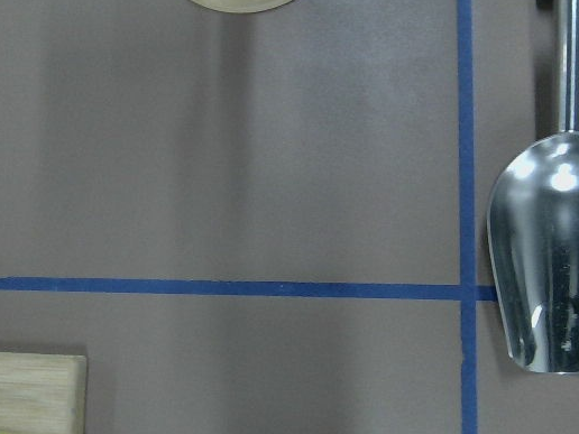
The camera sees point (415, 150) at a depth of 35.3 cm.
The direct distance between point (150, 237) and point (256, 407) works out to 14.0 cm.
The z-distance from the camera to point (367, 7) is 37.2 cm.
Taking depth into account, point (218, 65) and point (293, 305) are 18.1 cm apart.
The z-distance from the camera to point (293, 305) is 35.2 cm.
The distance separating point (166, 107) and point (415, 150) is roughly 18.1 cm.
